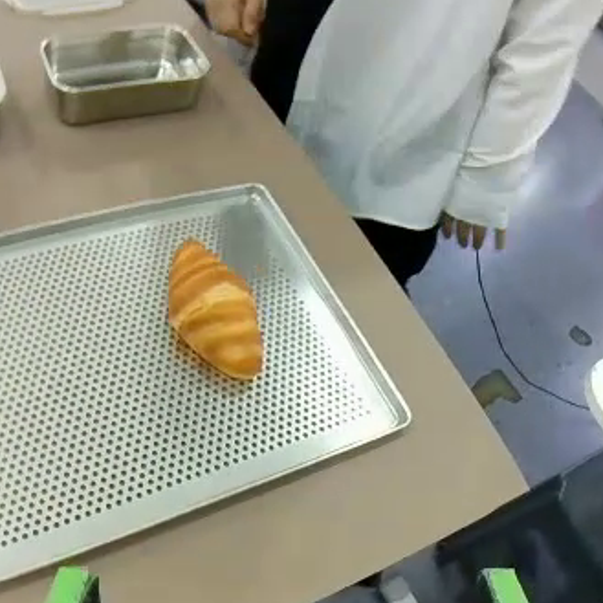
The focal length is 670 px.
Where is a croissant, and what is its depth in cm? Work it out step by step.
Pixel: (211, 306)
Endpoints: (185, 347), (244, 282)
Size in the image = sqrt((244 - 185)**2 + (347 - 282)**2) = 88 px
True size ~ 7.3 cm
Depth = focal length * true size / size in the image = 670 * 7.3 / 88 = 55.6 cm
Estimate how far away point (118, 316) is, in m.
0.562
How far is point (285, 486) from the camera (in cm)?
52.0
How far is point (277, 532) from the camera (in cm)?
49.9
